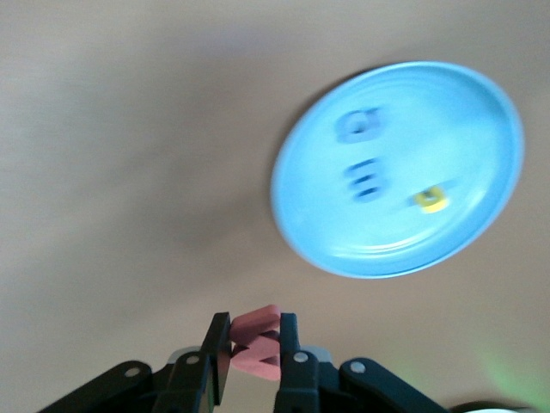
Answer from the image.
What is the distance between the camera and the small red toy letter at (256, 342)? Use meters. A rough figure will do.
0.15
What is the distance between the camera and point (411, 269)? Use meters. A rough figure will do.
0.32
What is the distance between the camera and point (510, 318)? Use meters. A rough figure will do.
0.41
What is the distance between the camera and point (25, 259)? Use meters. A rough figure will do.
0.33
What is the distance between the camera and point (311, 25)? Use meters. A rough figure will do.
0.23
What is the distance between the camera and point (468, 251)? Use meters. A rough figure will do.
0.34
